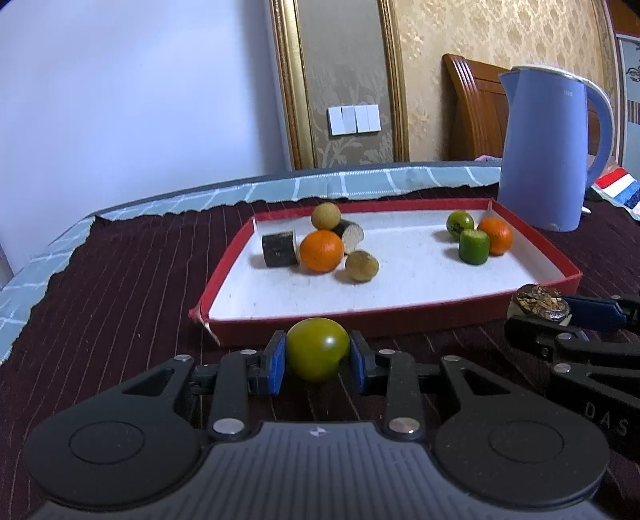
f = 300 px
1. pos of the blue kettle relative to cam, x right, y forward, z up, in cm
(31.1, 30.8, 12.1)
